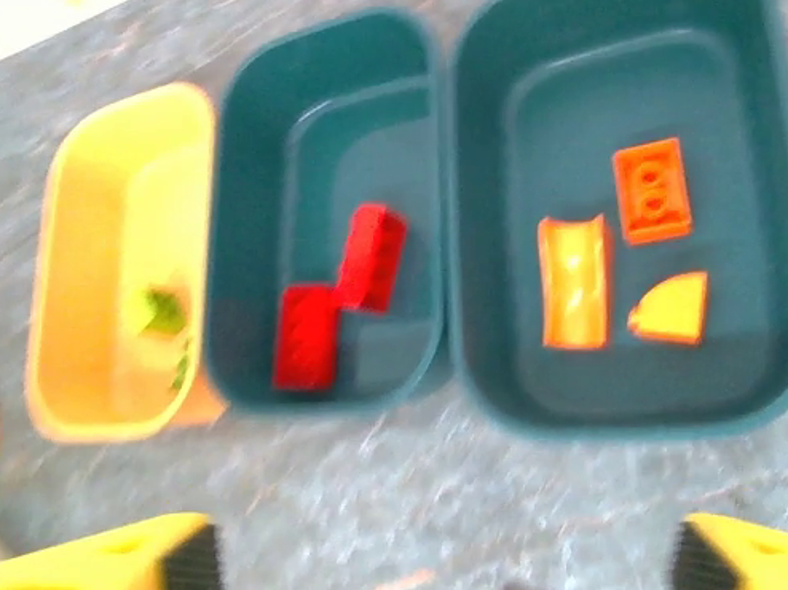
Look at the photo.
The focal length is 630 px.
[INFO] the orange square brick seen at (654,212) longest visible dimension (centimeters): 5
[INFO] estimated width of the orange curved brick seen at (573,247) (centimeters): 3
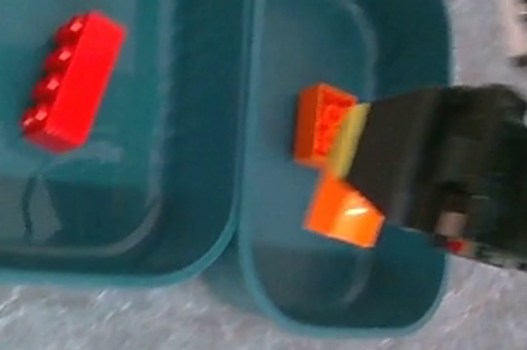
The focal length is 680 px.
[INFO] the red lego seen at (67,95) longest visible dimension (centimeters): 7
